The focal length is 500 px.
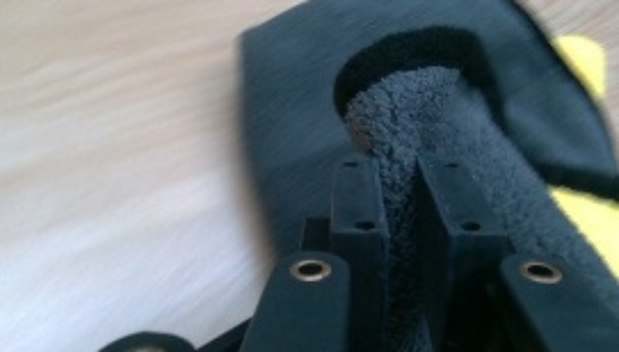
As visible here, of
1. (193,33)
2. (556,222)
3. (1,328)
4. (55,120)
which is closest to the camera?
(556,222)

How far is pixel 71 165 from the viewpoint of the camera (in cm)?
18.1

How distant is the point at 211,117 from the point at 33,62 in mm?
74

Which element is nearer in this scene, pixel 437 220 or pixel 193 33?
pixel 437 220

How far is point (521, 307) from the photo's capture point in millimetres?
61

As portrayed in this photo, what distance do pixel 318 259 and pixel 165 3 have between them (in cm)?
21.6

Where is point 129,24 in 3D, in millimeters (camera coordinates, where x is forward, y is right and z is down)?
(235, -83, -71)

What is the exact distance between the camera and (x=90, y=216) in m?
0.170

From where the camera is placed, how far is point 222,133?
20.5 cm

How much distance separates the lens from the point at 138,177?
7.24 inches

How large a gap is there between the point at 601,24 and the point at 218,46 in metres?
0.286

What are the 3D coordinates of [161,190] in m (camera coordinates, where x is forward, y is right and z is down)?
(0.182, -0.053, 0.005)

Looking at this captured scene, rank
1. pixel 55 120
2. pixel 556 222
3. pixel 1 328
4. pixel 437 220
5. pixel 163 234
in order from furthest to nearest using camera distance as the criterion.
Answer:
pixel 55 120 → pixel 163 234 → pixel 1 328 → pixel 556 222 → pixel 437 220

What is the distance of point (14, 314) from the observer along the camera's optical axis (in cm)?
14.7

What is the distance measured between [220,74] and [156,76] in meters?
0.027

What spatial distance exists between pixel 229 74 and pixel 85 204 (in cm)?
8.8

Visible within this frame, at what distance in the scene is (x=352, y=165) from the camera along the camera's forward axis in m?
0.106

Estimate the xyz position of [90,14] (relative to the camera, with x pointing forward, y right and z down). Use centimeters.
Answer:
(23.3, -10.0, -7.4)

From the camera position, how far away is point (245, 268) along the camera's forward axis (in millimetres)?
170

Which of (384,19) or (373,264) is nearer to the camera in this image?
(373,264)

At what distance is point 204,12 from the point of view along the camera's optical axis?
253 mm

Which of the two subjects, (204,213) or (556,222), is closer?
(556,222)

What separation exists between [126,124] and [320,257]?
0.147m
